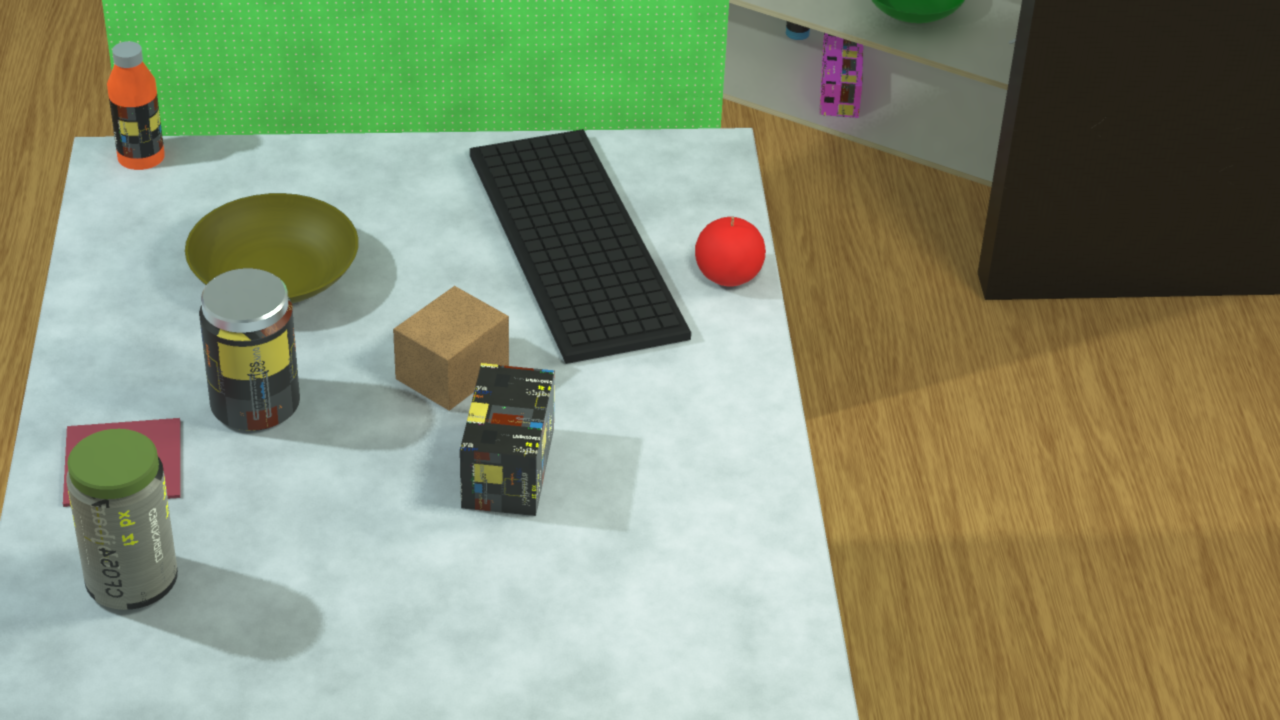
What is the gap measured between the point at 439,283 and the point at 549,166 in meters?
0.211

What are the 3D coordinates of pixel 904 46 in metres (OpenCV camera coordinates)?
(0.434, -0.515, 3.833)

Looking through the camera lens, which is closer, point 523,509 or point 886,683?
point 523,509

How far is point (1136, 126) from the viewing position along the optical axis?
3.460 metres

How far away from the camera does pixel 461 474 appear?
210.1 centimetres

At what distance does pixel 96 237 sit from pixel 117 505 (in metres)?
0.552

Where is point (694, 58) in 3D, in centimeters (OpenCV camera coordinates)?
(6.9, -38.0, 293.9)

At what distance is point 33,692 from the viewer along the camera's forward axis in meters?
1.949

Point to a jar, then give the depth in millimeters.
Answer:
(121, 519), 1945 millimeters

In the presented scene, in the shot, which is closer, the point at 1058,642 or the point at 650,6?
the point at 650,6

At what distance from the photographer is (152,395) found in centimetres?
223.2

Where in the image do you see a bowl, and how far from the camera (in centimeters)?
(275, 241), 240.7 centimeters

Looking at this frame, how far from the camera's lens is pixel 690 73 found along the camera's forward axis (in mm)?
2954

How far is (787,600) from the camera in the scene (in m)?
2.057

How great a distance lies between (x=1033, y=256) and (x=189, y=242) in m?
1.650

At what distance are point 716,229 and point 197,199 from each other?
55.7 cm

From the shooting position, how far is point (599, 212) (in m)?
2.443

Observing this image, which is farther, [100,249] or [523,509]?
[100,249]

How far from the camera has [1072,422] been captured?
3.459m
